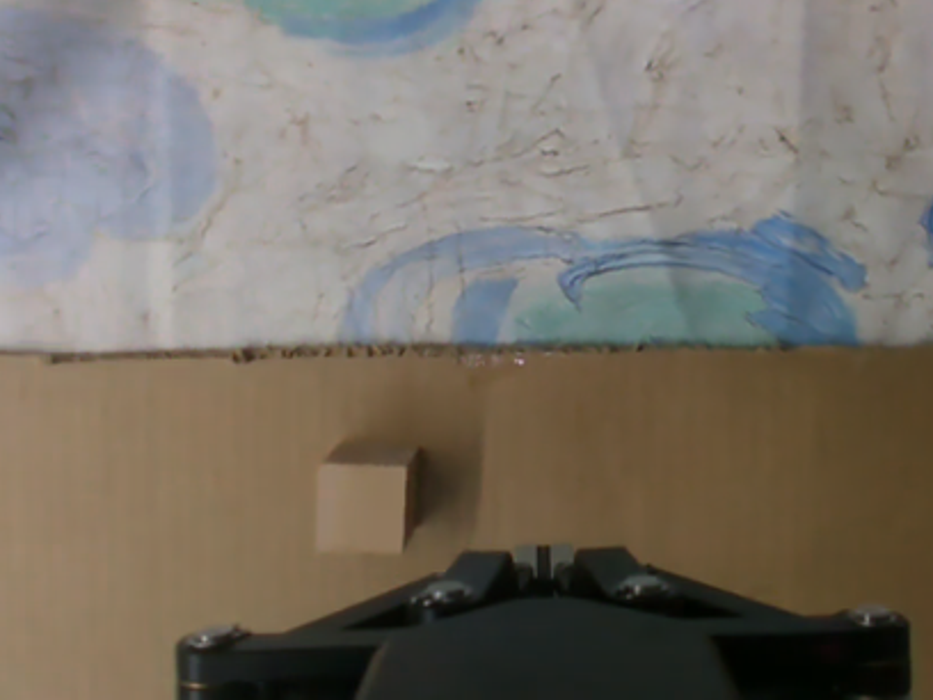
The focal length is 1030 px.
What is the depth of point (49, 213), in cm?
39.3
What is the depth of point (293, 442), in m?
0.396
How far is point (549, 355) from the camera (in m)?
0.393
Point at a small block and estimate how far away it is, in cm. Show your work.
Pixel: (369, 470)
Edge pixels: (316, 495), (414, 501)
Size in the image = √((414 − 316)² + (501 − 495)²) = 98 px
Actual size ≈ 3.5 cm
Depth = focal length × actual size ÷ size in the image = 1030 × 3.5 ÷ 98 = 36.8 cm
